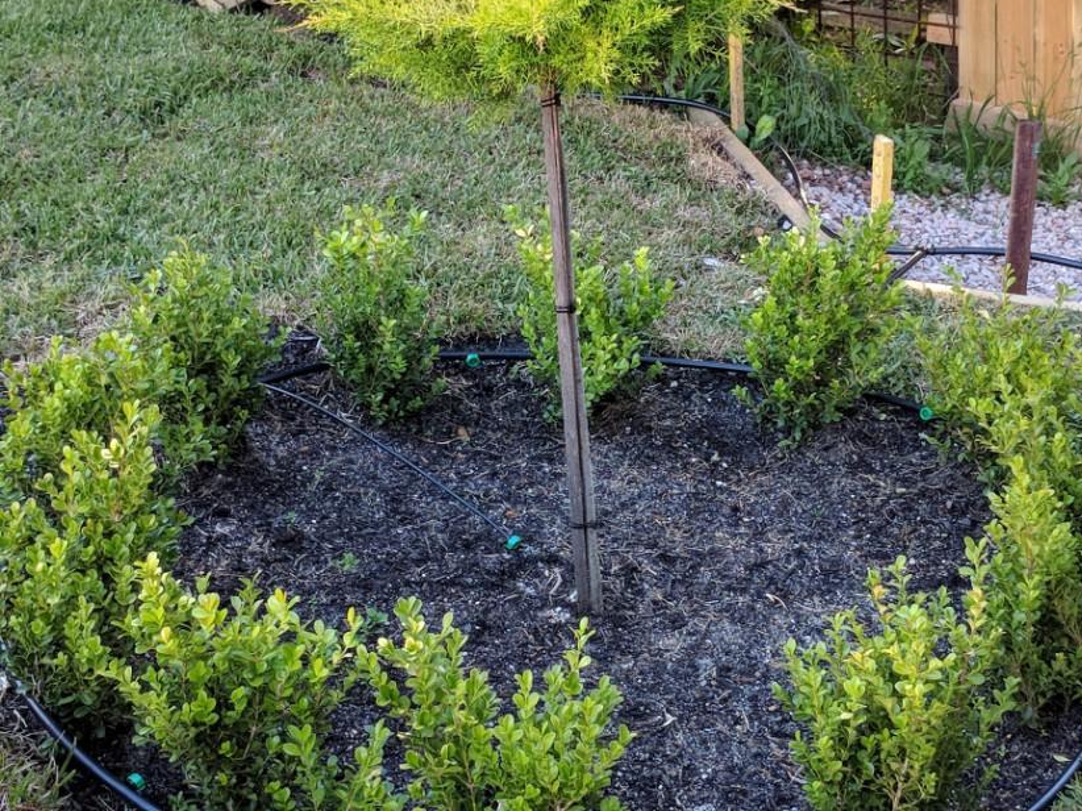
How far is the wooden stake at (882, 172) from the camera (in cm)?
441.8
